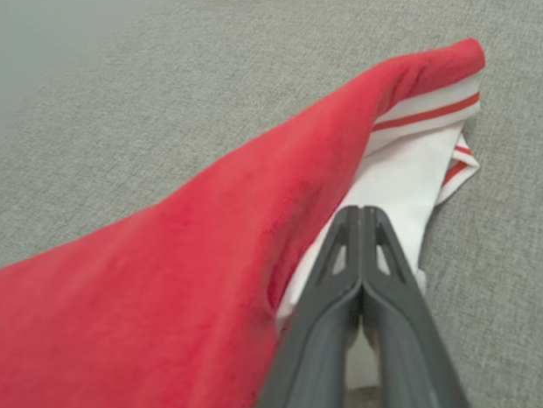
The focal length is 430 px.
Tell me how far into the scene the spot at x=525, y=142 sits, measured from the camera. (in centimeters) 16 cm.
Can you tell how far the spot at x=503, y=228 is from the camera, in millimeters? 137 mm.
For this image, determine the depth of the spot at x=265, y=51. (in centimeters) 25 cm.
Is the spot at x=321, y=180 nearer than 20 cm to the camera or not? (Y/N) Y.
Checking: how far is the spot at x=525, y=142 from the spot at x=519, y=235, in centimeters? 5 cm.
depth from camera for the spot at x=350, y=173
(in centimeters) 12 cm.
